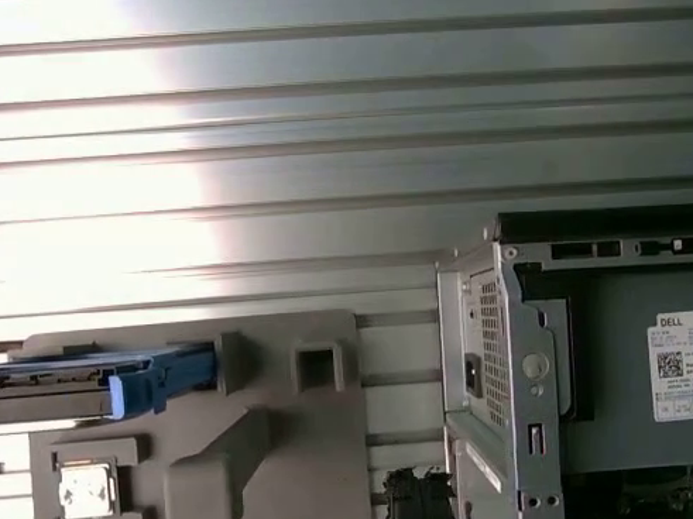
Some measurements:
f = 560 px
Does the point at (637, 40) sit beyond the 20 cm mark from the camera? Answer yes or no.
yes
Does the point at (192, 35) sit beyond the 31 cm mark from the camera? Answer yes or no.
yes
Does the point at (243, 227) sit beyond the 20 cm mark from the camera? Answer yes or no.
yes
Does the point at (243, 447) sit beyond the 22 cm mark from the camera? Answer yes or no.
yes
